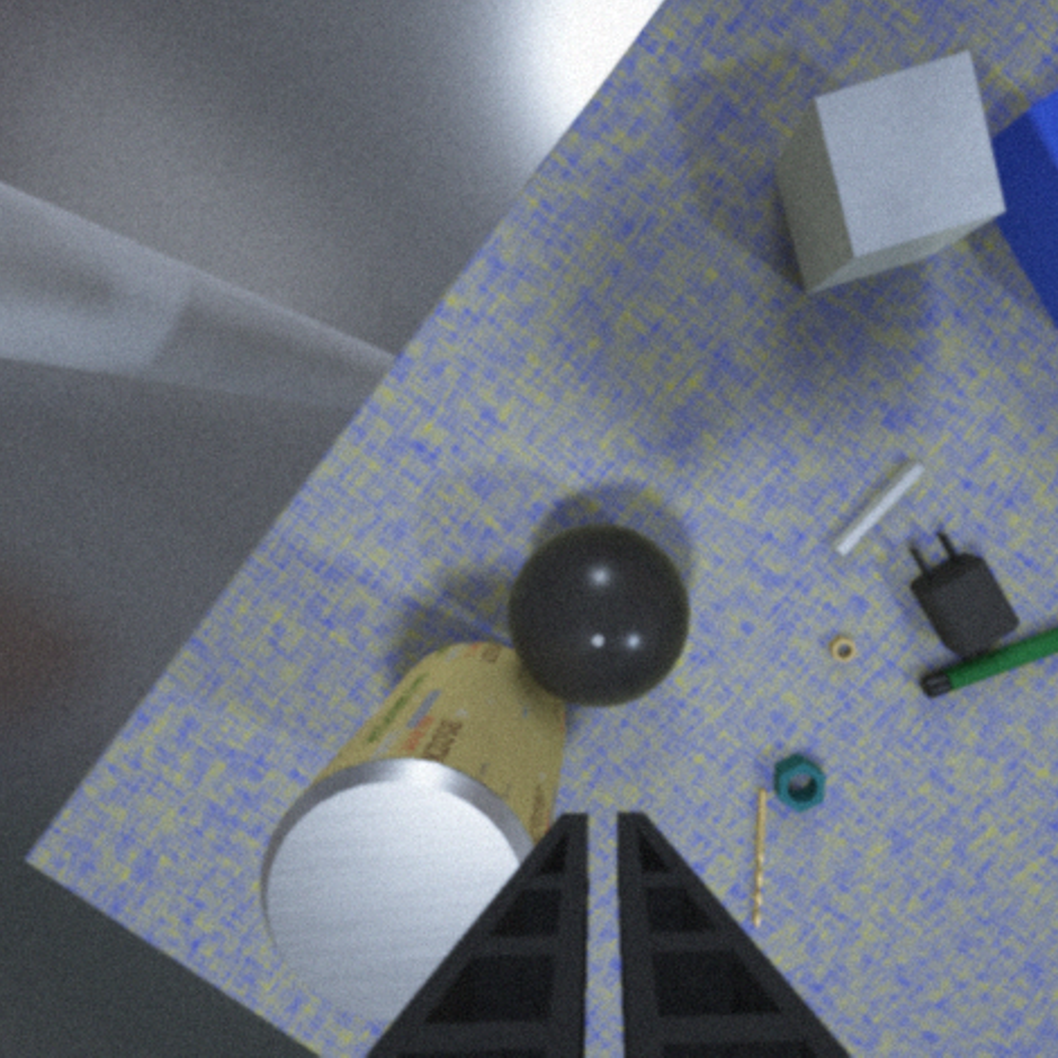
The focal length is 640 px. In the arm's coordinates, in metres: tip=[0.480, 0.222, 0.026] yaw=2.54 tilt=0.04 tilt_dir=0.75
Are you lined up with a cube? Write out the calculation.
Cube: pixel (888, 172)
Spot straight below the gripper: (604, 651)
Gap right in the picture ≈ 0.092 m
Gap up in the picture ≈ 0.150 m
Picture right, in the arm's axes = (cos(yaw), sin(yaw)) = (cos(2.54), sin(2.54)) = (-0.824, 0.566)
Picture up, in the arm's axes = (-sin(yaw), cos(yaw)) = (-0.566, -0.824)
Move = gap right · picture right + gap up · picture up = 0.092 · (-0.824, 0.566) + 0.150 · (-0.566, -0.824) = (-0.161, -0.072) m
Goal = tip + move = (0.480, 0.222) + (-0.161, -0.072) = (0.319, 0.150) m
Distance to move = √((-0.161)² + (-0.072)²) = 0.176 m
Lined up (within 0.02 m)? 0.176 ≥ 0.02, so no
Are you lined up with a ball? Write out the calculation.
Ball: pixel (599, 615)
Spot straight below the gripper: (604, 651)
Gap right in the picture ≈ -0.002 m
Gap up in the picture ≈ 0.011 m
Picture right, in the arm's axes = (cos(yaw), sin(yaw)) = (cos(2.54), sin(2.54)) = (-0.824, 0.566)
Picture up, in the arm's axes = (-sin(yaw), cos(yaw)) = (-0.566, -0.824)
Move = gap right · picture right + gap up · picture up = -0.002 · (-0.824, 0.566) + 0.011 · (-0.566, -0.824) = (-0.005, -0.010) m
Goal = tip + move = (0.480, 0.222) + (-0.005, -0.010) = (0.475, 0.212) m
Distance to move = √((-0.005)² + (-0.010)²) = 0.011 m
Lined up (within 0.02 m)? 0.011 < 0.02, so yes
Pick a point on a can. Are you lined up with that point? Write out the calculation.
Can: pixel (413, 827)
Spot straight below the gripper: (604, 651)
Gap right in the picture ≈ -0.048 m
Gap up in the picture ≈ -0.032 m
Picture right, in the arm's axes = (cos(yaw), sin(yaw)) = (cos(2.54), sin(2.54)) = (-0.824, 0.566)
Picture up, in the arm's axes = (-sin(yaw), cos(yaw)) = (-0.566, -0.824)
Move = gap right · picture right + gap up · picture up = -0.048 · (-0.824, 0.566) + (-0.032) · (-0.566, -0.824) = (0.058, -0.001) m
Goal = tip + move = (0.480, 0.222) + (0.058, -0.001) = (0.538, 0.221) m
Distance to move = √(0.058² + (-0.001)²) = 0.058 m
Lined up (within 0.02 m)? 0.058 ≥ 0.02, so no
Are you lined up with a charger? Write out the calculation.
Charger: pixel (962, 599)
Spot straight below the gripper: (604, 651)
Gap right in the picture ≈ 0.140 m
Gap up in the picture ≈ 0.004 m
Picture right, in the arm's axes = (cos(yaw), sin(yaw)) = (cos(2.54), sin(2.54)) = (-0.824, 0.566)
Picture up, in the arm's axes = (-sin(yaw), cos(yaw)) = (-0.566, -0.824)
Move = gap right · picture right + gap up · picture up = 0.140 · (-0.824, 0.566) + 0.004 · (-0.566, -0.824) = (-0.118, 0.076) m
Goal = tip + move = (0.480, 0.222) + (-0.118, 0.076) = (0.362, 0.298) m
Distance to move = √((-0.118)² + 0.076²) = 0.140 m
Lined up (within 0.02 m)? 0.140 ≥ 0.02, so no
